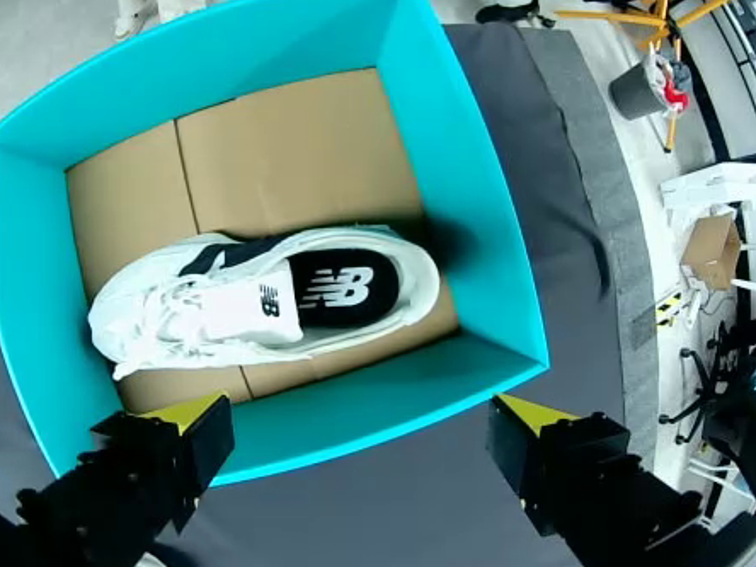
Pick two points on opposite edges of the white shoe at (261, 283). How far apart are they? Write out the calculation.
True span: about 8.2 cm
Opposite edges: (257, 240), (270, 361)
Apparent span = sqrt((270 - 257)^2 + (361 - 240)^2) = 122 px
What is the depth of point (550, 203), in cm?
35.9
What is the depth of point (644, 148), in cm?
128.3
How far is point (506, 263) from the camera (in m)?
0.222
